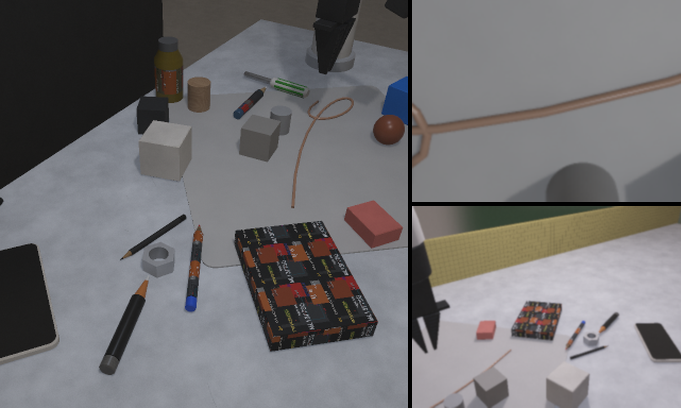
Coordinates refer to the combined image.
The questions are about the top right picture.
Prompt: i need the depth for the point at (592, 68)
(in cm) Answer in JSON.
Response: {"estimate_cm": 20.7}

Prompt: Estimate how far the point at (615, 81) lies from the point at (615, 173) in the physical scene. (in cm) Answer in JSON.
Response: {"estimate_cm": 4.1}

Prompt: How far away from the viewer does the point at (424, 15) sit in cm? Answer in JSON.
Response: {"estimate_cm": 20.0}

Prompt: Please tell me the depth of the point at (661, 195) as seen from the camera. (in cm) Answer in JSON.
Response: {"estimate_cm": 22.8}

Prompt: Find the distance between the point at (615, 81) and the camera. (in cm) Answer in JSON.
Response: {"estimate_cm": 20.9}

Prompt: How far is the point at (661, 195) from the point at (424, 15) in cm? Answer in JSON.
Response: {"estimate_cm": 12.3}

